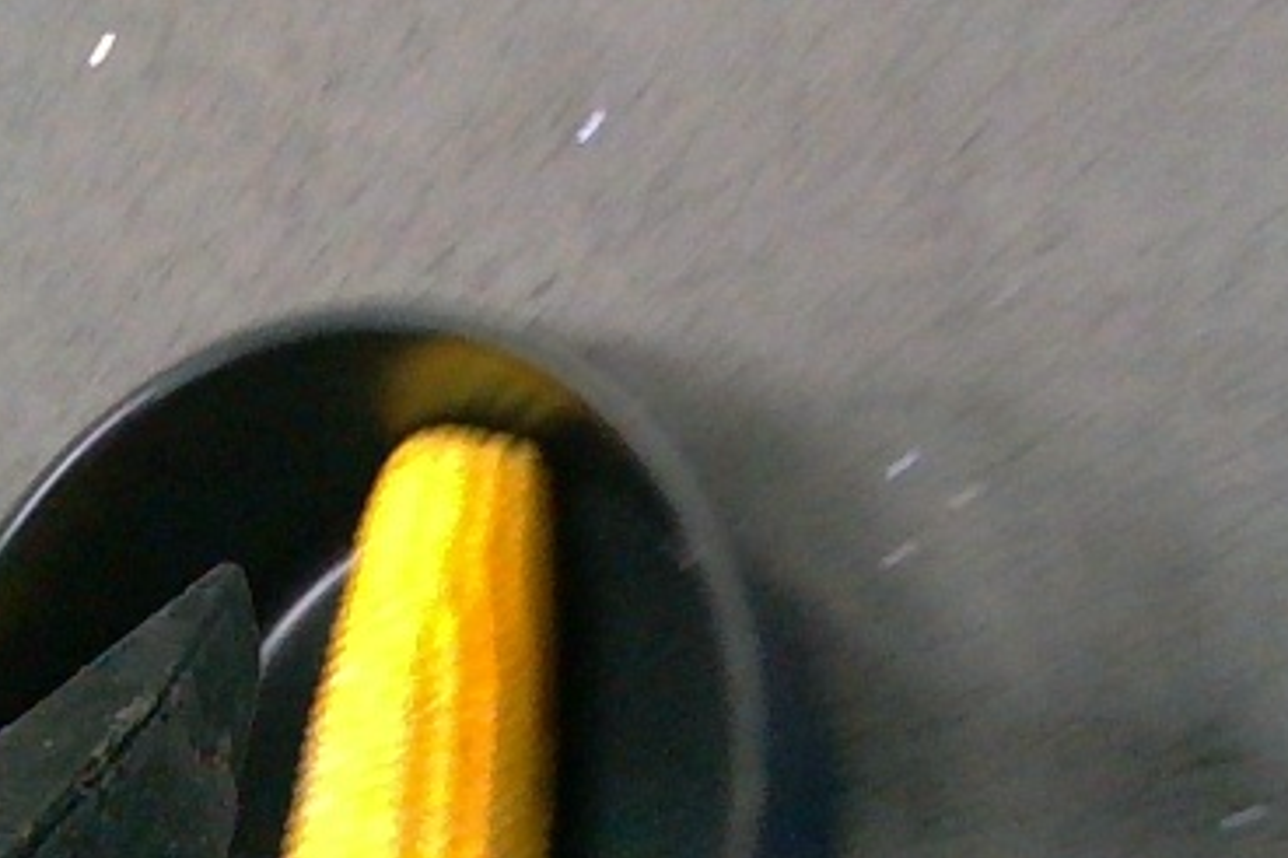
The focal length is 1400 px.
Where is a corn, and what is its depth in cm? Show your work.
Position in the image: (418, 796)
Endpoints: (302, 764), (550, 786)
Span in pixels = sqrt((550 - 302)**2 + (786 - 764)**2) = 249 px
Physical span ~ 5.3 cm
Depth = focal length * physical span / span in pixels = 1400 * 5.3 / 249 = 29.8 cm
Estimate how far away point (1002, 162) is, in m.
0.368
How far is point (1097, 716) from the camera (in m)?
0.293
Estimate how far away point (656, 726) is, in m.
0.313
